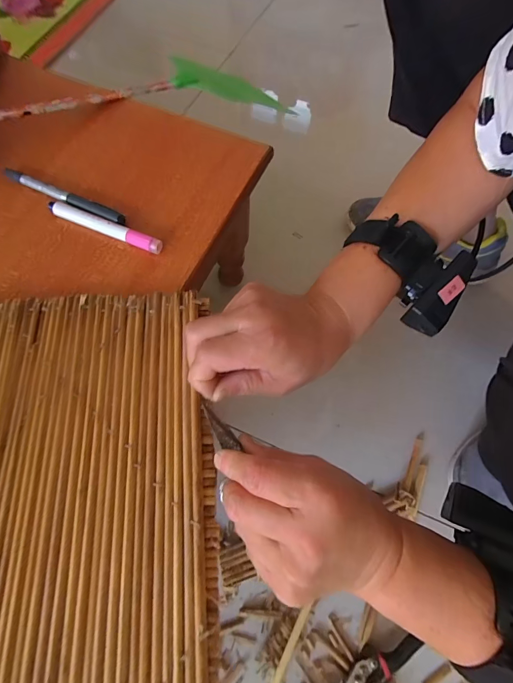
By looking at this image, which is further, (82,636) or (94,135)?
(94,135)

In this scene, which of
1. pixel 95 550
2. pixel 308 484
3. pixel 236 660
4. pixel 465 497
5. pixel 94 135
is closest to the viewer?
pixel 308 484

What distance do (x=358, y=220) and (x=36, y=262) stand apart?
48.3 centimetres

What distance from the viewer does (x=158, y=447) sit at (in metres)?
0.242

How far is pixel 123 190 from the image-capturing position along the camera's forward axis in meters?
0.332

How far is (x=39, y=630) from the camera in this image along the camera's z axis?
0.679ft

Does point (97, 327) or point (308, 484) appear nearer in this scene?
point (308, 484)

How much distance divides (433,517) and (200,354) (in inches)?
16.22

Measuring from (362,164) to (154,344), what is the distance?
0.720 metres

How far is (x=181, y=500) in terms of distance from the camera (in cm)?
23.0

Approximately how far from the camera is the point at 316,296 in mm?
268

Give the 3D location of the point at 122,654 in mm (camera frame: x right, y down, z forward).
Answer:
(-77, 181, 202)

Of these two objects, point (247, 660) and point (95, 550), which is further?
point (247, 660)

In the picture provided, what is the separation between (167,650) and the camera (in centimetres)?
20.6

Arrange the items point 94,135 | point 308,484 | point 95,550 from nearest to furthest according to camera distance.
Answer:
point 308,484, point 95,550, point 94,135

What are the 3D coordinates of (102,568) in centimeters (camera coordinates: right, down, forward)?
(-9.6, 14.0, 21.6)

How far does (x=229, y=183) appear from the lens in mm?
348

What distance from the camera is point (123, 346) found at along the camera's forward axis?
26.4 cm

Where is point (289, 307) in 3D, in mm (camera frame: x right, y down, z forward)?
(24, -26, 254)

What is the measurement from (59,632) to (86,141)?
409mm

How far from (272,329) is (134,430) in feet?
0.398

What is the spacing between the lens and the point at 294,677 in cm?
39.4

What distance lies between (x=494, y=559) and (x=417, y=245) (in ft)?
0.737
